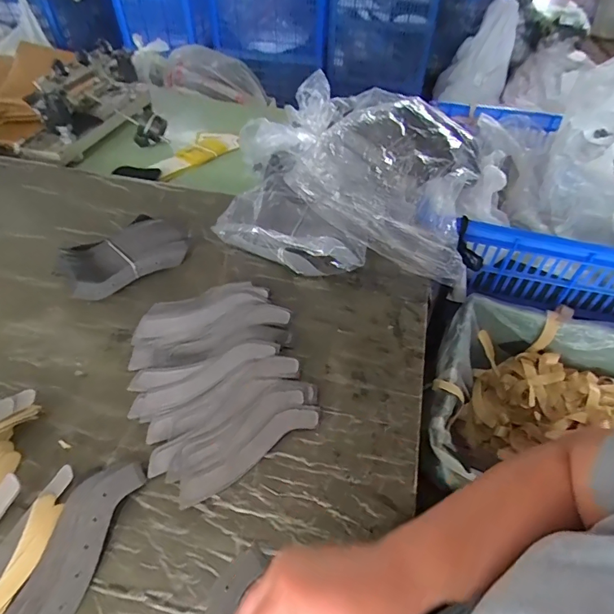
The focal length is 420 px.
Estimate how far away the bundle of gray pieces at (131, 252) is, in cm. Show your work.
Endpoints: (69, 286), (187, 236)
Actual size ~ 18.9 cm
Size in the image = sqrt((187 - 69)**2 + (286 - 236)**2) = 128 px
Distance = focal length * actual size / size in the image = 420 * 18.9 / 128 = 62.0 cm
